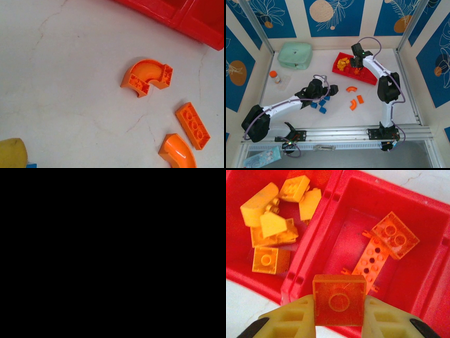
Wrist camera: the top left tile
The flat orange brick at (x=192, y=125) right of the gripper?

Yep.

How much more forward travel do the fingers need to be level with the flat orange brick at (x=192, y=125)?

Around 16.8 centimetres.

